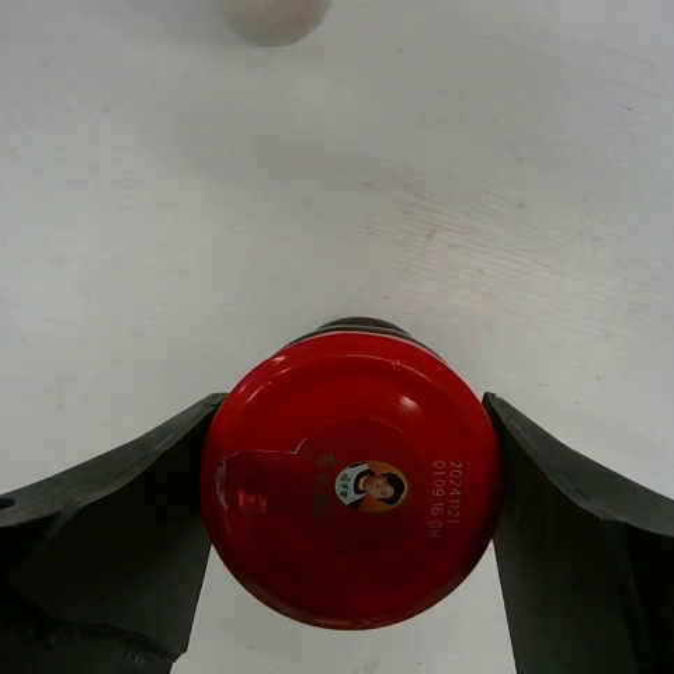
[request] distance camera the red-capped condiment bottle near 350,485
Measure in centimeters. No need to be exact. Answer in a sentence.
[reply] The red-capped condiment bottle near 350,485 has a depth from the camera of 11cm.
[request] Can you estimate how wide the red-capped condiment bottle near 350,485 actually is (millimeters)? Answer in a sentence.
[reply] A grasp on the red-capped condiment bottle near 350,485 requires a jaw opening of about 64mm.
